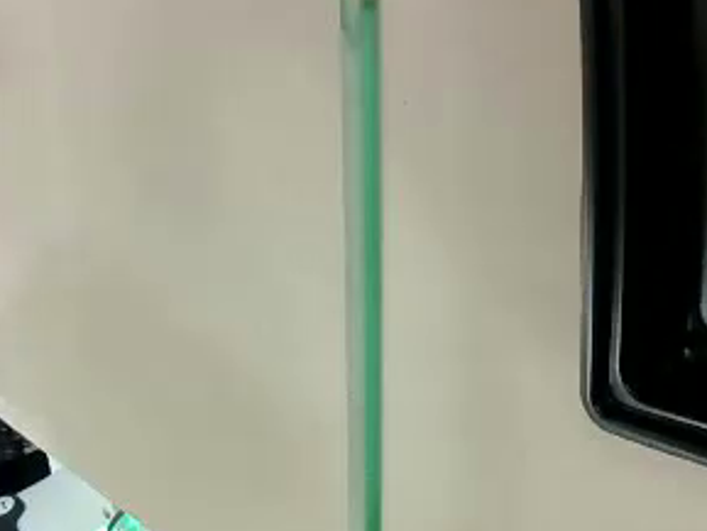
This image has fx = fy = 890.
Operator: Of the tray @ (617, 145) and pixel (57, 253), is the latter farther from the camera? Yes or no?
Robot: Yes
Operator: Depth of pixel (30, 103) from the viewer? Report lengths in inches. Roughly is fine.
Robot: Somewhere near 19 inches.
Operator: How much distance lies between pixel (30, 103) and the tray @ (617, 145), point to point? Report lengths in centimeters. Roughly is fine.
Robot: Looks like 40 centimeters.
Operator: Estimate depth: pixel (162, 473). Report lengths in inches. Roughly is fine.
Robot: It's 18 inches away.
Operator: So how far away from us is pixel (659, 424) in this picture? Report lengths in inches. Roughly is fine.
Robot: Roughly 8 inches.
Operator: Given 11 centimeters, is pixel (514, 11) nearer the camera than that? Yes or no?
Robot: No
